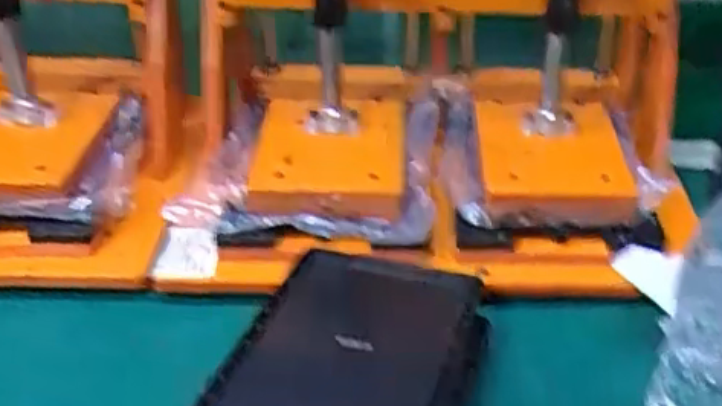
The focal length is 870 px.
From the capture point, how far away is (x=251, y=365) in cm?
56.7

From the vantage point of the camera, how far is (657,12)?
62.1 centimetres

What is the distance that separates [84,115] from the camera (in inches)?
27.27

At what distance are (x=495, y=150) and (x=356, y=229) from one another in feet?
0.477

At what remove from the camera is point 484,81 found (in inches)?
27.81

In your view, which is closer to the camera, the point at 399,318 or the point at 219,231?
the point at 399,318

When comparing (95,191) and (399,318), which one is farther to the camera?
(95,191)

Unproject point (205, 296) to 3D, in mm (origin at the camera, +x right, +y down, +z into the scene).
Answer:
(-100, 61, 584)

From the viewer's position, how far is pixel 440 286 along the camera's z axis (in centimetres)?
53.8

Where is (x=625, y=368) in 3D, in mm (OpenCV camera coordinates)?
(169, 106, 543)

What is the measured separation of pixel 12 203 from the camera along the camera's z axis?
1.972ft

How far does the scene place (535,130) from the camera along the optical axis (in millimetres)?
650

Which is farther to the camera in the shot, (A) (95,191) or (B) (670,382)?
(A) (95,191)

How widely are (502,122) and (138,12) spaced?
11.16 inches

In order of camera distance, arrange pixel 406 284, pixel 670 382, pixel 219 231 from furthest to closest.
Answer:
pixel 219 231 → pixel 406 284 → pixel 670 382

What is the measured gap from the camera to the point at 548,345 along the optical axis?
0.560 m

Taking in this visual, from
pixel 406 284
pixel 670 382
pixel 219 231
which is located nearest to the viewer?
pixel 670 382

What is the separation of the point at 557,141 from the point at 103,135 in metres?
0.343

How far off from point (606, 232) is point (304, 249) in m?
0.206

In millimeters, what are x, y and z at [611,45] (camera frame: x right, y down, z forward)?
(197, -124, 665)

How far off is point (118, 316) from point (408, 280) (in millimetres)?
198

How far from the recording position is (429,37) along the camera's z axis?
663 millimetres

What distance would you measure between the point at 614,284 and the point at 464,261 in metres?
0.102
